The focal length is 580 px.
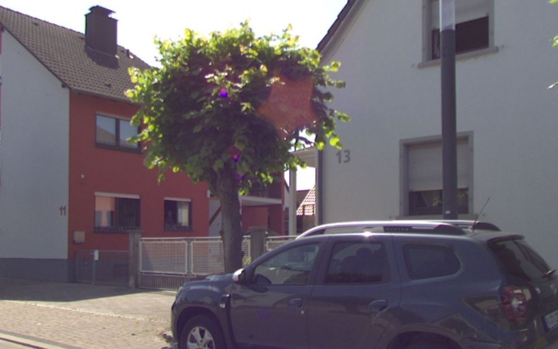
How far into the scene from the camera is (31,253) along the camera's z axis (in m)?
19.2

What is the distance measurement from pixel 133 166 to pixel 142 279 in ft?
17.9

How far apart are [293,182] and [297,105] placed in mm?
5499

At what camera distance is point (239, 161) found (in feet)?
29.4

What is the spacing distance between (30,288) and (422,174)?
11.9m

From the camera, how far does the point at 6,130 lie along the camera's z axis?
21.0 m

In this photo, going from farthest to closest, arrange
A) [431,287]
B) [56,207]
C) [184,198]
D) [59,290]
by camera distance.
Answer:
[184,198] → [56,207] → [59,290] → [431,287]

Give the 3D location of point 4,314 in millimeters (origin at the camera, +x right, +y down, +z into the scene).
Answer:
(-5571, 2746, 11298)

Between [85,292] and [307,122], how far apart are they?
9.34 m

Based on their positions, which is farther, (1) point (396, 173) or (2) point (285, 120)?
(1) point (396, 173)

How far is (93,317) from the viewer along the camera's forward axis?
10707 mm

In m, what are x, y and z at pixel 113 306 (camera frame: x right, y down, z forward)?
(-3.59, 2.77, 12.24)

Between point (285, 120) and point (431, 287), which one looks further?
point (285, 120)

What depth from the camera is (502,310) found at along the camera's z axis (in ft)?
14.6

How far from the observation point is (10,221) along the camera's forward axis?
66.6ft

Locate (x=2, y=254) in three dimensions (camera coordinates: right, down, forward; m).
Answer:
(-10.13, 2.85, 20.52)

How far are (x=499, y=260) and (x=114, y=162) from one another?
16787mm

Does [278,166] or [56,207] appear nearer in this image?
[278,166]

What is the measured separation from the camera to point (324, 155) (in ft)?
40.1

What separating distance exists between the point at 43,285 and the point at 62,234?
5.43ft

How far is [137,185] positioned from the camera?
20374 mm

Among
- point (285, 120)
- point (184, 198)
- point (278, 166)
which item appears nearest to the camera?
point (285, 120)

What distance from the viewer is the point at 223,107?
842 cm
